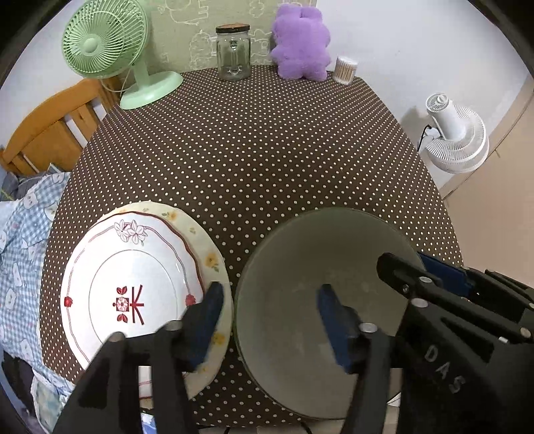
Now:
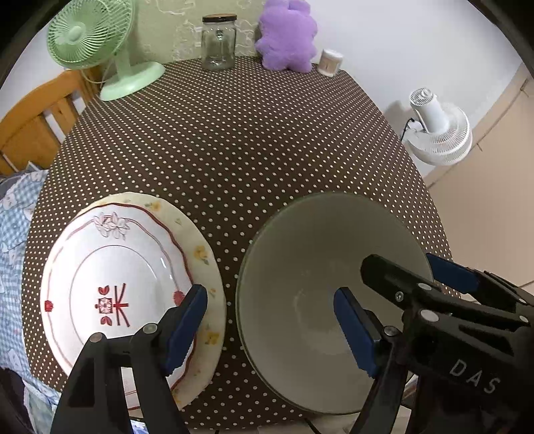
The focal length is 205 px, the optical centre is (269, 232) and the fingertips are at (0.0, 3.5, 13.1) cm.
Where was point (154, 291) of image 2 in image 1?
[168, 294]
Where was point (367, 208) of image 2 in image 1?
[367, 222]
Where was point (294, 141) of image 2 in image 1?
[308, 152]
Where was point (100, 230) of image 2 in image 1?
[121, 236]
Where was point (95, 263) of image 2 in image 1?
[115, 265]
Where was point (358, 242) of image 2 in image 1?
[359, 251]
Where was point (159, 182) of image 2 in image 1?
[177, 191]
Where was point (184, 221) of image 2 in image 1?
[197, 231]
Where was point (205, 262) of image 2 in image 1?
[215, 270]
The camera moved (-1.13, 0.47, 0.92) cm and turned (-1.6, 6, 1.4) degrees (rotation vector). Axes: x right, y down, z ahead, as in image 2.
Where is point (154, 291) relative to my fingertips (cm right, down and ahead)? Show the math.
In image 1: (168, 294)
Lens distortion: too large to triangulate
Depth by eye: about 14.2 cm
Right of the camera: about -9.3 cm
Down from the camera: about 4.8 cm
Offset = (right, down, depth) - fingertips = (-9.3, 4.8, 14.2) - (0.0, 3.5, 13.1) = (-9.3, 1.3, 1.1) cm
Would closing now pinch that exact spot? no
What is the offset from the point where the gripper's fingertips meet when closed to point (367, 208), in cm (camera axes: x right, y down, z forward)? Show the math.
In image 1: (367, 222)
Lens distortion: small
With the camera's turn undone = (367, 222) rotated by (1.6, -6, -1.4) degrees = (342, 215)
Shift in x = 342 - 367 = -25 px
Pixels from centre = 342 - 269 = 73 px
Depth = (focal length * move right - pixels from centre * move ahead) / shift = (205 * (-1.13) - 73 * 0.92) / (-25) = (-231.65 - 67.16) / (-25) = -298.81 / (-25) = 12.0 cm
Right of the camera: about 6.3 cm
Down from the camera: about -1.5 cm
Offset = (right, down, depth) - fingertips = (6.3, -1.5, 12.0) - (0.0, 3.5, 13.1) = (6.3, -5.0, -1.1) cm
Would closing now pinch that exact spot? no
